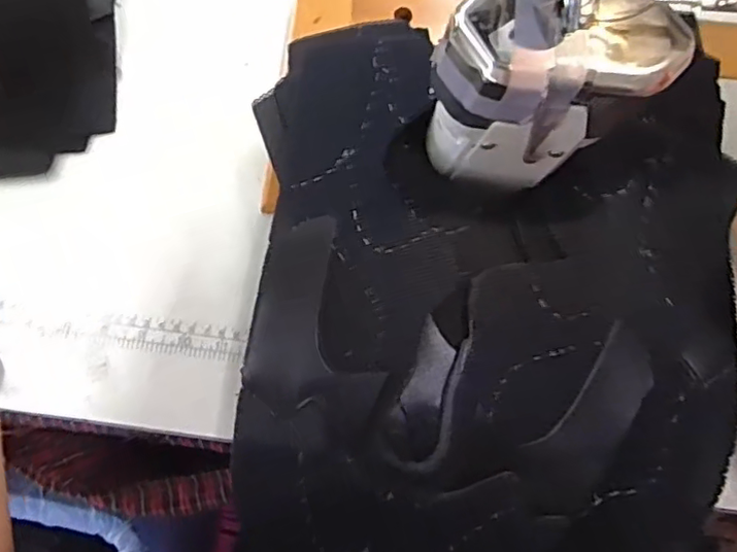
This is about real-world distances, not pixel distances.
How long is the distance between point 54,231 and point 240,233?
0.14 m

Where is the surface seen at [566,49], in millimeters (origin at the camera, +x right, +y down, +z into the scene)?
(82, -95, 254)

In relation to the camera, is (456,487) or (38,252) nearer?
(456,487)

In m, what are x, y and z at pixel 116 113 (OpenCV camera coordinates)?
(-0.195, -0.125, 0.442)

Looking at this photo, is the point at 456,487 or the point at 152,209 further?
the point at 152,209

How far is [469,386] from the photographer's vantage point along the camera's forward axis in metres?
0.32

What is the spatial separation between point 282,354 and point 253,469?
0.06m

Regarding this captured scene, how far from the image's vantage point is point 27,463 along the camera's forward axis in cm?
43.9

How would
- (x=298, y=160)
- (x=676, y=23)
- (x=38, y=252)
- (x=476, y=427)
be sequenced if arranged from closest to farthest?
1. (x=676, y=23)
2. (x=476, y=427)
3. (x=298, y=160)
4. (x=38, y=252)

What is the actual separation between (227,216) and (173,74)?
0.13m

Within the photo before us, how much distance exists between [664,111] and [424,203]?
0.527ft

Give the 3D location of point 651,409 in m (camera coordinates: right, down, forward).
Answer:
(0.146, 0.068, 0.340)

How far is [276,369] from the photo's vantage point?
318 mm

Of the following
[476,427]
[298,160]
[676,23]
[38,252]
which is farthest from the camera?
[38,252]

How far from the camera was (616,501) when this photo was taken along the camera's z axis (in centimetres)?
34.2

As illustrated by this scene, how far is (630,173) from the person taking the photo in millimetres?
368

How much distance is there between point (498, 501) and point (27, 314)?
320mm

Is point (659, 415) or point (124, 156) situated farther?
point (124, 156)

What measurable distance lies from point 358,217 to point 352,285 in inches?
1.59

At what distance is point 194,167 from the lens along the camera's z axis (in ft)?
1.46

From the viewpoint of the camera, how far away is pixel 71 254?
41.9cm

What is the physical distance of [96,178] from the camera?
434 millimetres

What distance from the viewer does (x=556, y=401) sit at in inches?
12.86
